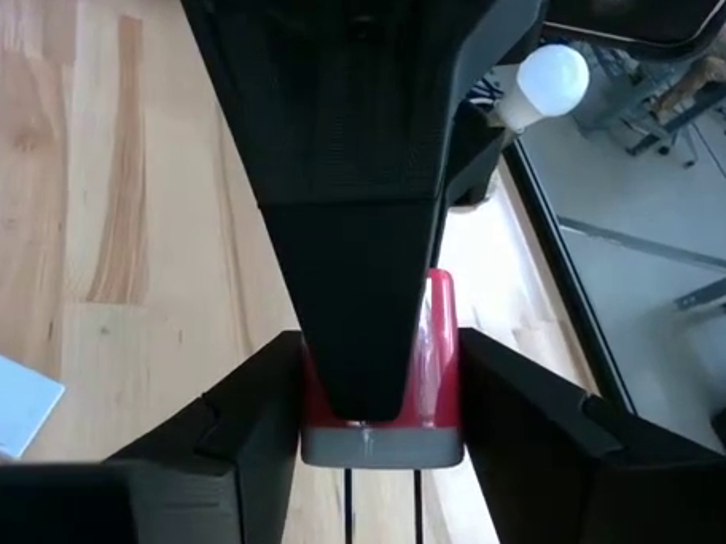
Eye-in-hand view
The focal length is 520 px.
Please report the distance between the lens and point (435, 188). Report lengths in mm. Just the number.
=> 78
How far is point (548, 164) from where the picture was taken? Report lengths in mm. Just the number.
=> 2672
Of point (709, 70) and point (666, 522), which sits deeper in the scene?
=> point (709, 70)
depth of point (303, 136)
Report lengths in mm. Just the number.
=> 80
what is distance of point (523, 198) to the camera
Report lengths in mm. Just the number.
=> 584
